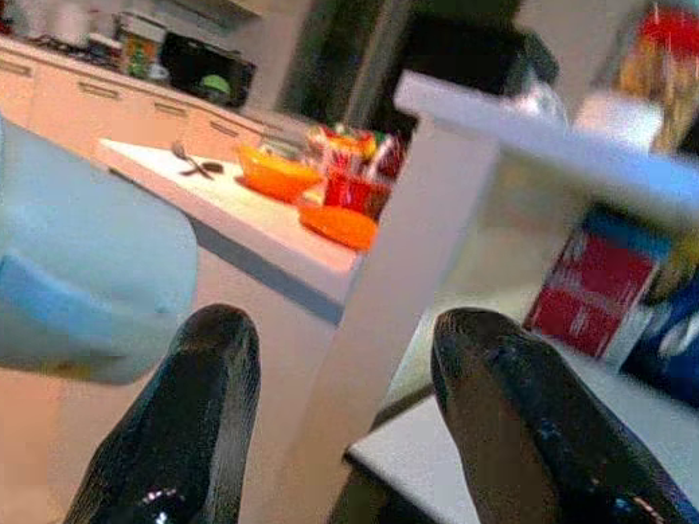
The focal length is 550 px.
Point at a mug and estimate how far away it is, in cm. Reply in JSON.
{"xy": [35, 258], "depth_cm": 17.0}
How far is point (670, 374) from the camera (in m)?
0.904
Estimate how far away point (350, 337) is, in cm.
60.2
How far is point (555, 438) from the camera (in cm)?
6.3
